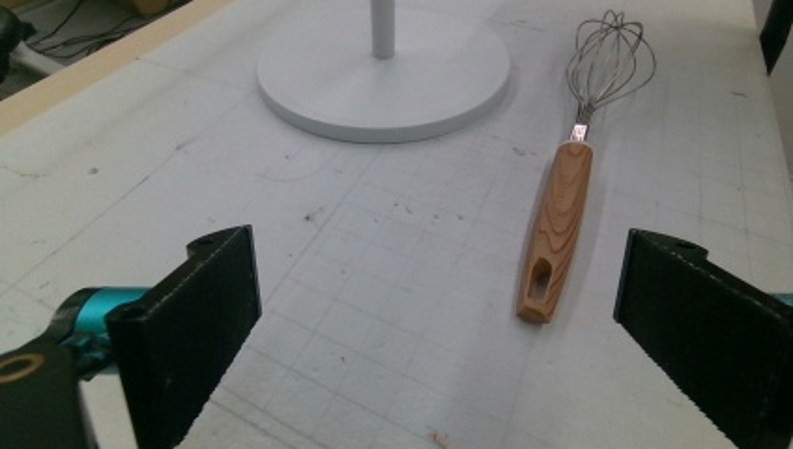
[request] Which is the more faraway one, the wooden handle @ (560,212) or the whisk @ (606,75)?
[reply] I'd go with the whisk.
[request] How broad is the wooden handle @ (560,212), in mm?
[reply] roughly 23 mm
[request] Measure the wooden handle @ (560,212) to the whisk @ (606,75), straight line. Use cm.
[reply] 19.5 cm or so.
